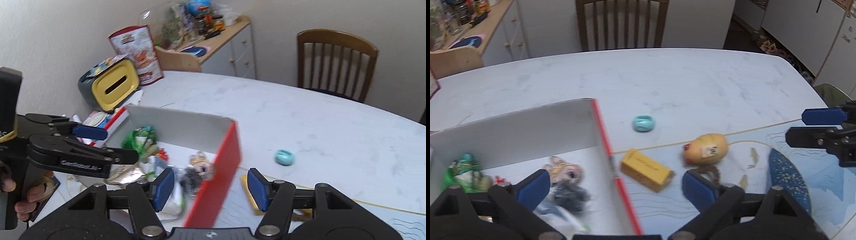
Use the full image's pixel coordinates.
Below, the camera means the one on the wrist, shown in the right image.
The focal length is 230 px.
Can you estimate how long the yellow block at x=646, y=169 is (cm)? No need to be exact. roughly 8 centimeters
Which of these is closer to the viewer: the wooden chair at x=623, y=18 or the green toy at x=464, y=171? the green toy
Which one is farther, camera-wise: the yellow block at x=646, y=169 or the red-edged cardboard box at x=603, y=131? the yellow block
How far is the yellow egg-shaped toy at x=706, y=149 from me, looking through this camera (cm)? No need to be exact. roughly 33 centimeters
So how far away from us is the blue patterned mat at x=789, y=180 in this picture (cm)? No need to be exact. roughly 33 centimeters
